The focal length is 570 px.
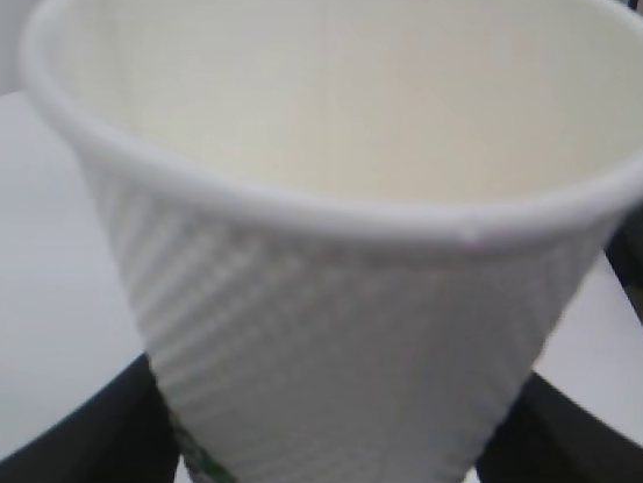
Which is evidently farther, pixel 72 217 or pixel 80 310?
pixel 72 217

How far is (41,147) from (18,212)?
0.120m

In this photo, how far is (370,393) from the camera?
6.7cm

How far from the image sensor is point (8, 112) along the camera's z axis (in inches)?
24.66

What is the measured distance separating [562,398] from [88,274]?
36.0 centimetres

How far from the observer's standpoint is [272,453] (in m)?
0.078

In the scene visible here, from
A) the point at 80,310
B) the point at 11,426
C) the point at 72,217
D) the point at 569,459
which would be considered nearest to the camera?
the point at 569,459

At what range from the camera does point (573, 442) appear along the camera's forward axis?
8.1 centimetres

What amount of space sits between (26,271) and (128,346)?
0.383 ft

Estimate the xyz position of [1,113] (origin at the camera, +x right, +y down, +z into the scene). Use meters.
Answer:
(-0.348, -0.139, 0.623)

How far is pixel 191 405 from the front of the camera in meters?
0.080

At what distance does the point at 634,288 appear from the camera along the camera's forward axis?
1.252 feet

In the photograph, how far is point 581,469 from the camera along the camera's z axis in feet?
0.245

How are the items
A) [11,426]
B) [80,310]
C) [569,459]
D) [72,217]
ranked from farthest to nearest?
1. [72,217]
2. [80,310]
3. [11,426]
4. [569,459]

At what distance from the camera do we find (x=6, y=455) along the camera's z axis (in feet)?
0.915

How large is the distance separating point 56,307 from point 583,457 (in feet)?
1.157

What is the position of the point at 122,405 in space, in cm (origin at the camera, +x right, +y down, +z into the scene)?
(-3.2, 2.6, 9.1)

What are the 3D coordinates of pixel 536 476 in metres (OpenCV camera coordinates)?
(0.033, 0.036, 0.088)

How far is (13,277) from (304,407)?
38.3 cm

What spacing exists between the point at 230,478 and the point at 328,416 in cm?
2.8

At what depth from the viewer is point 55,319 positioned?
1.172ft

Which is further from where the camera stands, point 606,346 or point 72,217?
point 72,217
